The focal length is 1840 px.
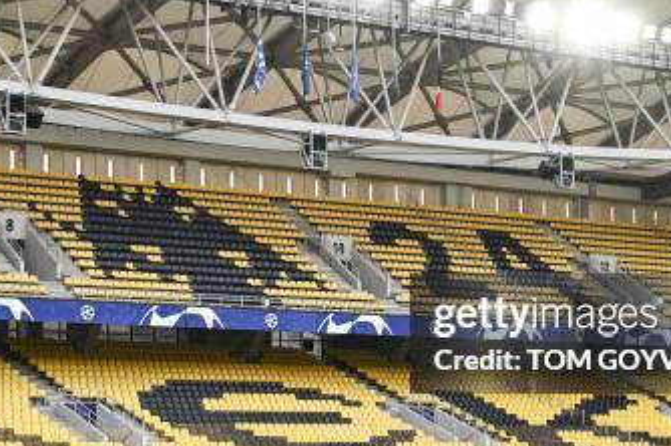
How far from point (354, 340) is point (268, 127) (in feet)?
38.6

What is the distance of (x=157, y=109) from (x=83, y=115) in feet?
18.6

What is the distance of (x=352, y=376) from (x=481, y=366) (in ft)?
18.4

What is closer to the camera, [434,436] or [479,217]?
[434,436]

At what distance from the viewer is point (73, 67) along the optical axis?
61.8 metres

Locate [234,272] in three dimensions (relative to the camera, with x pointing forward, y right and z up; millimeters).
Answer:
(62787, -3459, -1678)

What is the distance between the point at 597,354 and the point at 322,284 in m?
11.9

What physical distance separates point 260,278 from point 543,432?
439 inches

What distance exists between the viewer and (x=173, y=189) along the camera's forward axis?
6676 centimetres

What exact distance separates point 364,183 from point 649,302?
12052 mm

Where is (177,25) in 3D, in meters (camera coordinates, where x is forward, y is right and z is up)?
(61.10, -5.24, 6.58)

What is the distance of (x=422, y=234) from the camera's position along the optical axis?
70.5 m

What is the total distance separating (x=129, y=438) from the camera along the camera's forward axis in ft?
178

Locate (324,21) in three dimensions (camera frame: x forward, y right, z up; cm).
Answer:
(5939, -36, 652)

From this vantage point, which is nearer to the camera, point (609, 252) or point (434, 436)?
point (434, 436)

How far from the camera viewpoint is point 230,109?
185 ft

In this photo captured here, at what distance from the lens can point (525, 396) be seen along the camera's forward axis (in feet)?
218

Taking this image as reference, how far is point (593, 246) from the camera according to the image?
7524 cm

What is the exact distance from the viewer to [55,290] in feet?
187

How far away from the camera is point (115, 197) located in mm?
64480
